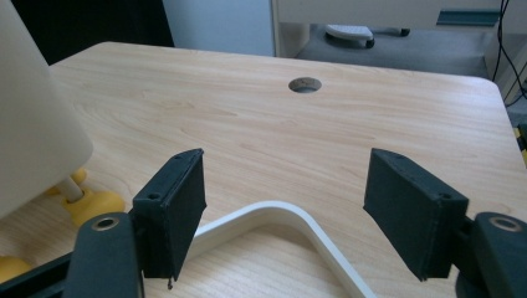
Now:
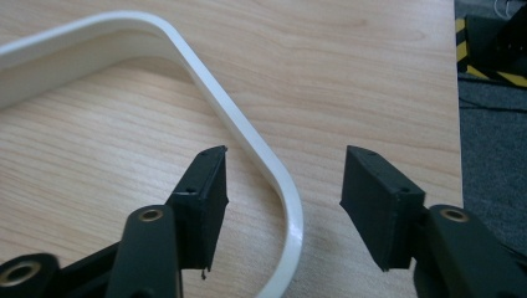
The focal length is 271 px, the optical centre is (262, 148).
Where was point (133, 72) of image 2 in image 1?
[266, 238]
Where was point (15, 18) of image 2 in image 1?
hidden
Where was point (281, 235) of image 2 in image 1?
out of view
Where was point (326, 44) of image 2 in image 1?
hidden
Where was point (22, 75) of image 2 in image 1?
[197, 245]
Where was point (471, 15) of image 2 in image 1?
[523, 124]
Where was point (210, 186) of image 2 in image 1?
on the gripper
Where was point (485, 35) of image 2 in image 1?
out of view
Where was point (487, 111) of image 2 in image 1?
out of view
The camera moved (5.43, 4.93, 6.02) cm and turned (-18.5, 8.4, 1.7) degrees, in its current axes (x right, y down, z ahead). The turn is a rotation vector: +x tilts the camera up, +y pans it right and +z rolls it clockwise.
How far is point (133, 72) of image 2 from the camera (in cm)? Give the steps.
Match in image 1: (266, 238)
Lens distortion: small
Corrected for the turn = (266, 238) rotated by (18.5, -8.4, -1.7) degrees = (228, 148)
Shift in x = 228 - 133 = 95 px
Pixels from centre = 228 - 262 = -34 px
Depth = (focal length · move right - pixels from centre · move ahead) / shift = (271 · 5.43 - (-34) · 6.02) / 95 = (1471.53 - (-204.68)) / 95 = 1676.21 / 95 = 17.6 cm
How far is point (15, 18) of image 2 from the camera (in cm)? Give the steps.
Match in image 1: hidden, so can't triangulate
Estimated depth ≈ 20.2 cm
